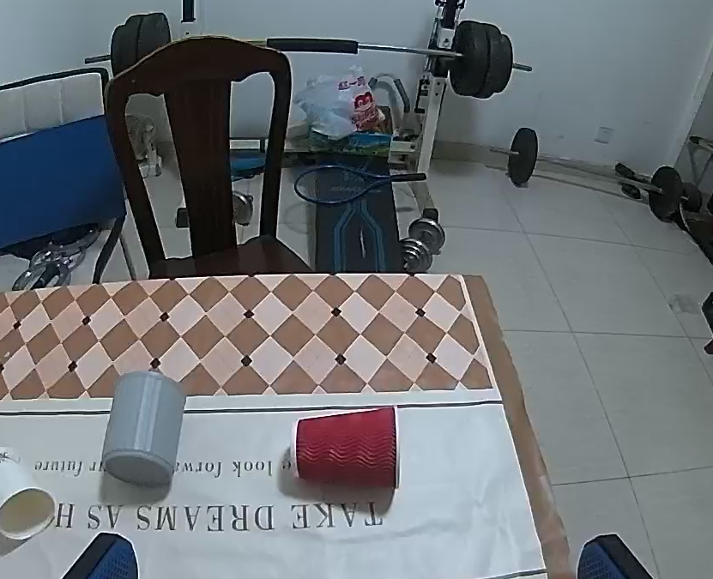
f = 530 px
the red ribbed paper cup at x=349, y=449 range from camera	0.499 m
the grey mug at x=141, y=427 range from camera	0.482 m
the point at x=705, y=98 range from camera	2.319 m
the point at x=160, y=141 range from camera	2.344 m
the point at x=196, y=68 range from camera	1.054 m
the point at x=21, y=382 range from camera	0.592 m
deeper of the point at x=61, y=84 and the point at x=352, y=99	The point at x=352, y=99
